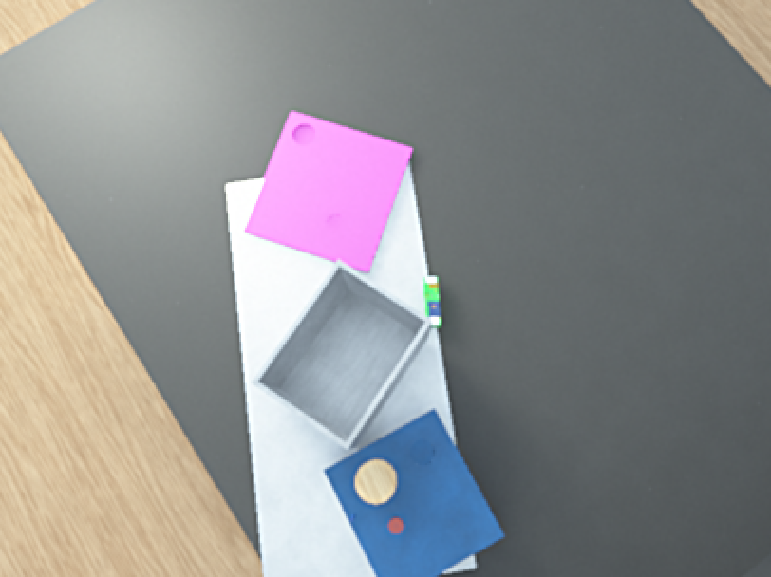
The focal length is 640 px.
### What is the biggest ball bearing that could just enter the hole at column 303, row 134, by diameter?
Approximately 3.7 centimeters.

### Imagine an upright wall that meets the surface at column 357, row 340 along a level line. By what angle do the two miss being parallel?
Approximately 90 degrees.

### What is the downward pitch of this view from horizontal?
Approximately 77 degrees.

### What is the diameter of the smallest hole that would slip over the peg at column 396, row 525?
Approximately 2.0 centimeters.

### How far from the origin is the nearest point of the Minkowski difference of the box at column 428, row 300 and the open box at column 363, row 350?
Approximately 1.1 centimeters.

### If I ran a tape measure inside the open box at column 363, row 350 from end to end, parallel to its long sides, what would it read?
Approximately 18.2 centimeters.

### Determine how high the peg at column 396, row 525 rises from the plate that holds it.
Approximately 1.1 centimeters.

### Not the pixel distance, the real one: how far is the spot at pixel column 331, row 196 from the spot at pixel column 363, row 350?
Approximately 25.1 centimeters.

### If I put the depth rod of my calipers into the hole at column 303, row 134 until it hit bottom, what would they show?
Approximately 0.7 centimeters.

